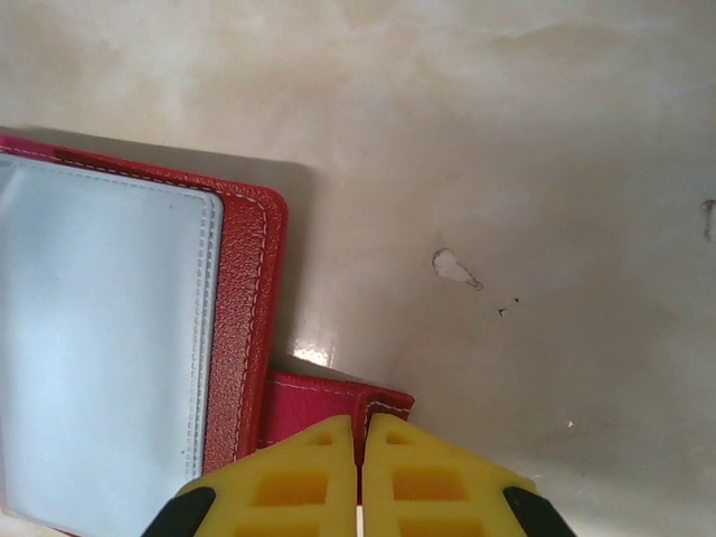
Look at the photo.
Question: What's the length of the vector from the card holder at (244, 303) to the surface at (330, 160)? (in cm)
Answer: 3.5cm

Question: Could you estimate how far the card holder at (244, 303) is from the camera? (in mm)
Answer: 92mm

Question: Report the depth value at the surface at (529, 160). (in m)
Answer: 0.086m

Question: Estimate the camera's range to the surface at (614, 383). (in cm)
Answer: 9.1cm

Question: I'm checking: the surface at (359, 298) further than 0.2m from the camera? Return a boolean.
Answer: false

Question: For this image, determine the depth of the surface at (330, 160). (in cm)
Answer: 9.4cm

